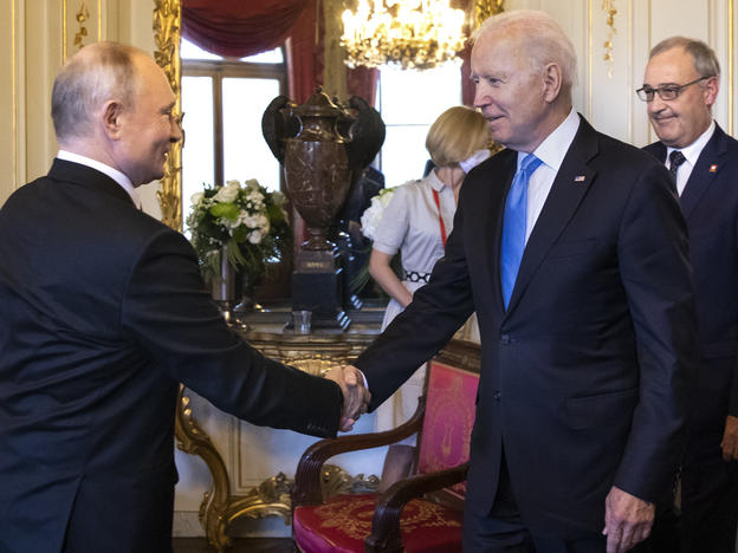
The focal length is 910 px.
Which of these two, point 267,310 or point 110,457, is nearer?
point 110,457

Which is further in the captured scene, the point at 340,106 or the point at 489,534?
the point at 340,106

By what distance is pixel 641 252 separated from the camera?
6.44 ft

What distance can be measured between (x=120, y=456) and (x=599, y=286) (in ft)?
3.54

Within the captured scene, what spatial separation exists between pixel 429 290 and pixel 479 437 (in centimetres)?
49

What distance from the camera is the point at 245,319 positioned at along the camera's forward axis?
4491mm

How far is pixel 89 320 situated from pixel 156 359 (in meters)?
0.16

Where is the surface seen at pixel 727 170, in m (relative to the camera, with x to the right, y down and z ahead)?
(1.13, -0.33, 2.88)

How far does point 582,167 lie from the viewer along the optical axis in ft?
6.79

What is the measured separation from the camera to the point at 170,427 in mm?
2003

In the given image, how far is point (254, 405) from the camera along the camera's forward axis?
6.93 ft

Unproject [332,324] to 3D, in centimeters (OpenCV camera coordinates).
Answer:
(-17, 23, 434)

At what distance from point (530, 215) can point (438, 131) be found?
6.12 ft

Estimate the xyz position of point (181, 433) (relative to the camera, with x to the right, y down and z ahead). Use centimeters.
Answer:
(-89, 74, 432)

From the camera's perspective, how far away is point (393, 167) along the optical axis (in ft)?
14.6

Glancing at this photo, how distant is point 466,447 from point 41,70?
8.25ft

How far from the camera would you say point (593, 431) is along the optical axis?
2026mm

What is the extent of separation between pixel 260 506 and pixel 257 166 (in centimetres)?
168

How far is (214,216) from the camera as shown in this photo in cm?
437

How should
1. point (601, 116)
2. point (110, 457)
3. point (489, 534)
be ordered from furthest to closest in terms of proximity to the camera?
point (601, 116), point (489, 534), point (110, 457)

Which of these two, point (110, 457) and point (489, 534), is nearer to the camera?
point (110, 457)

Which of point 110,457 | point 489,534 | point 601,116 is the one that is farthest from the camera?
point 601,116

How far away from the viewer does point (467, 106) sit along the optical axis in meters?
4.31
